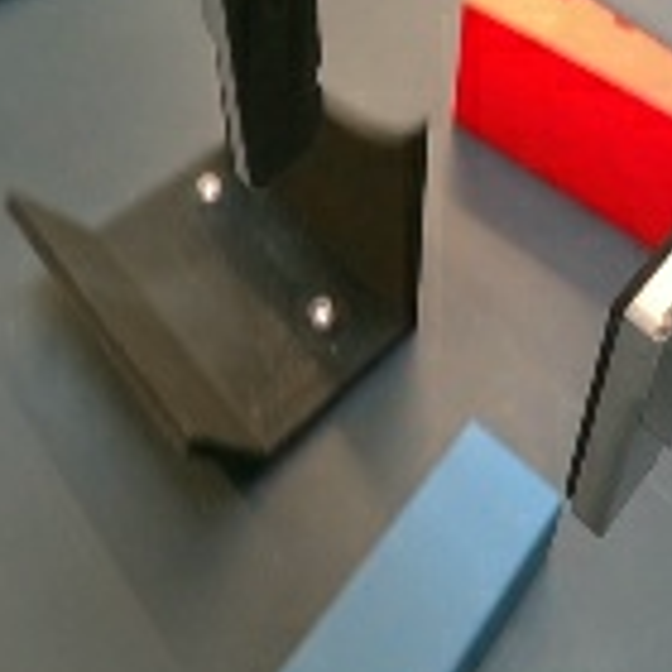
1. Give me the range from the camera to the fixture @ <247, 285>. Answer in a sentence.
The fixture @ <247, 285> has a depth from the camera of 309 millimeters.
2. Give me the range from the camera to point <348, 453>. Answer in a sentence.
Point <348, 453> has a depth from the camera of 273 millimeters.
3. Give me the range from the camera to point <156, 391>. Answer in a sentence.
Point <156, 391> has a depth from the camera of 243 millimeters.
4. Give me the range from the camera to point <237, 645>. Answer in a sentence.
Point <237, 645> has a depth from the camera of 236 millimeters.
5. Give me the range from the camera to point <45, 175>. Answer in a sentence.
Point <45, 175> has a depth from the camera of 359 millimeters.
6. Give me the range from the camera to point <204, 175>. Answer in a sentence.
Point <204, 175> has a depth from the camera of 346 millimeters.
